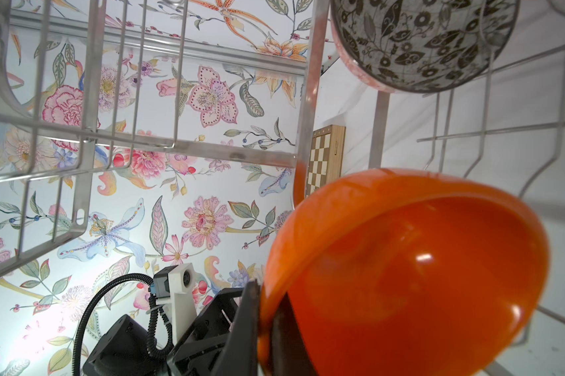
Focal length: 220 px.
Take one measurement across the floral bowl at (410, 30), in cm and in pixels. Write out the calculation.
Actual size ≈ 10.9 cm
Edges: (334, 36), (509, 36)
Apparent size = 509 - 334 = 175 px
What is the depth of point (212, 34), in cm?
57.3
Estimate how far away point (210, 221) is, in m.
0.675
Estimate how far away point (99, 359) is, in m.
0.266
